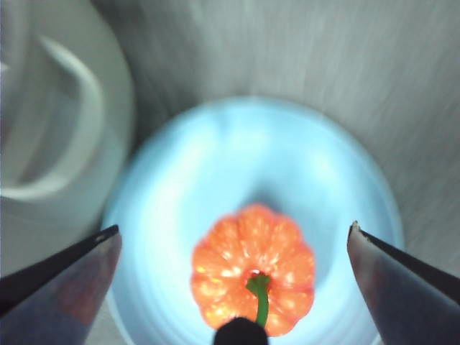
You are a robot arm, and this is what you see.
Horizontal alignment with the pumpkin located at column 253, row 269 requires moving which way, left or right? Right, no doubt.
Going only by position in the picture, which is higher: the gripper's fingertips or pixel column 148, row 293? The gripper's fingertips are higher in the picture.
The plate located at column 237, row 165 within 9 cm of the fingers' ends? Nope
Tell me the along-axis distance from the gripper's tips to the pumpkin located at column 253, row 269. 0.040 m from the fingertips.
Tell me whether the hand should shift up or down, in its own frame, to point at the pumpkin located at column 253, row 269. You'd move down.
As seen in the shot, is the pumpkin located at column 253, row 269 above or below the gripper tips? The pumpkin located at column 253, row 269 appears below the gripper tips in the shot.
